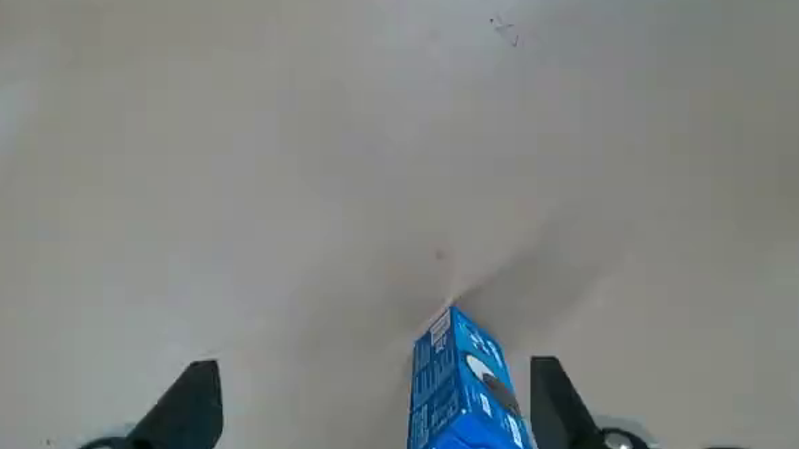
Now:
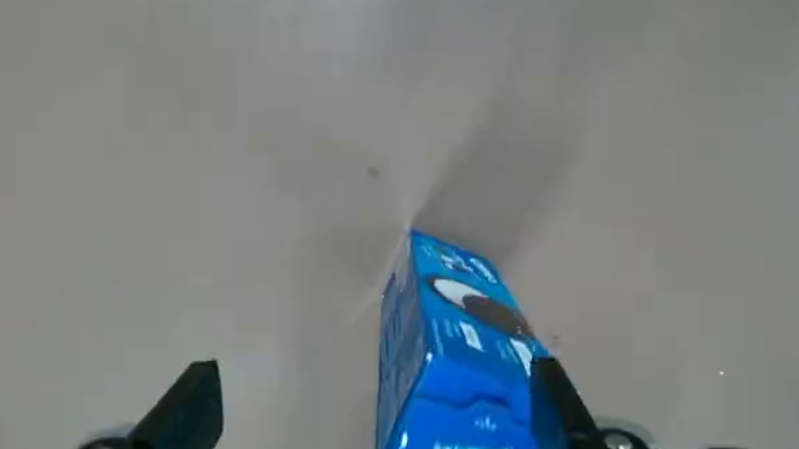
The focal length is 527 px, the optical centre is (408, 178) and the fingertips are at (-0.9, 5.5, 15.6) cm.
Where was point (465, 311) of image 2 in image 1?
[483, 385]
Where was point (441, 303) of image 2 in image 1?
[470, 374]
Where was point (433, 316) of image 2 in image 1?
[465, 383]
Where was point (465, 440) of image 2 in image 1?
out of view
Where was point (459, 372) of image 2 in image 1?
[477, 426]
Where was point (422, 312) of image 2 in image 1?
[458, 377]
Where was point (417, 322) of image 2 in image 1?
[452, 382]
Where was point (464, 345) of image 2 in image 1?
[481, 410]
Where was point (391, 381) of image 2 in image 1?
[423, 414]
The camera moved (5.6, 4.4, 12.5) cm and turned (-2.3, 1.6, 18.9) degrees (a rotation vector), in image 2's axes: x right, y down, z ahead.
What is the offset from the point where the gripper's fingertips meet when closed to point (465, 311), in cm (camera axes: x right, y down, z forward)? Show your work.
Match in image 1: (483, 385)
Lens distortion: small
With the camera's turn undone = (483, 385) rotated by (2.3, -1.6, -18.9) degrees = (526, 328)
Parallax in x = 526 - 465 = 61 px
Pixels from centre = 526 - 408 = 118 px
Depth = (focal length * move right - pixels from centre * move ahead) / parallax = (527 * 5.6 - 118 * 12.5) / 61 = (2951.2 - 1475) / 61 = 1476.2 / 61 = 24.2 cm
Right of the camera = (x - centre x) * depth / focal length = (465 - 408) * 24.2 / 527 = 2.6 cm
Down from the camera = (y - centre y) * depth / focal length = (311 - 178) * 24.2 / 527 = 6.1 cm
Offset = (right, down, depth) - fingertips = (2.6, 6.1, 24.2) - (-0.9, 5.5, 15.6) = (3.5, 0.6, 8.6) cm
Between the fingers? no
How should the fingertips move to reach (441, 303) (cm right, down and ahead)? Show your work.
Match in image 1: (470, 374)
Lens distortion: small
With the camera's turn undone = (470, 374) rotated by (2.3, -1.6, -18.9) degrees = (510, 322)
Parallax in x = 510 - 441 = 69 px
Pixels from centre = 510 - 408 = 102 px
Depth = (focal length * move right - pixels from centre * move ahead) / parallax = (527 * 5.6 - 102 * 12.5) / 69 = (2951.2 - 1275) / 69 = 1676.2 / 69 = 24.3 cm
Right of the camera = (x - centre x) * depth / focal length = (441 - 408) * 24.3 / 527 = 1.5 cm
Down from the camera = (y - centre y) * depth / focal length = (303 - 178) * 24.3 / 527 = 5.8 cm
Offset = (right, down, depth) - fingertips = (1.5, 5.8, 24.3) - (-0.9, 5.5, 15.6) = (2.4, 0.3, 8.7) cm
Between the fingers? no
